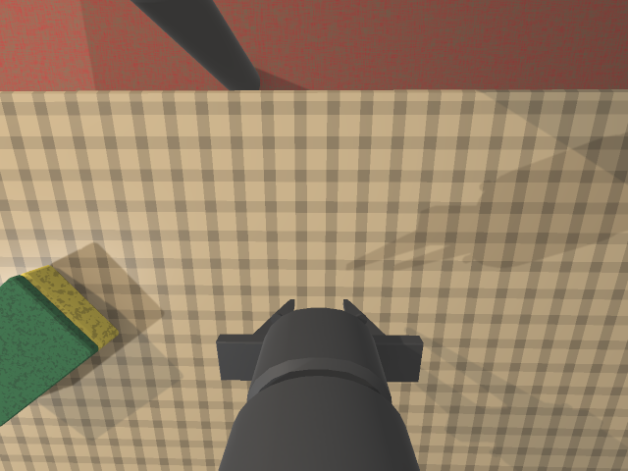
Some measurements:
- I'd like the distance from the camera to the sponge at pixel (43, 336). A rough figure will do.
- ~0.17 metres
- distance from pixel (507, 456) to the sponge at pixel (43, 336)? A rough figure will do.
- ~0.35 metres
- depth from camera for pixel (326, 78)
A rough figure will do.
- ~0.72 metres
- Estimate the distance that separates pixel (190, 312) and pixel (326, 78). A rough figure will do.
- ~0.74 metres
- how much further is pixel (251, 54) than pixel (270, 276) from the cam
A rough figure will do.
- ~0.53 metres
- depth from camera for pixel (112, 226)
A rough figure will do.
- ~0.17 metres
- Estimate the true distance between pixel (251, 54) and pixel (112, 226). A rough figure will do.
- ~0.73 metres
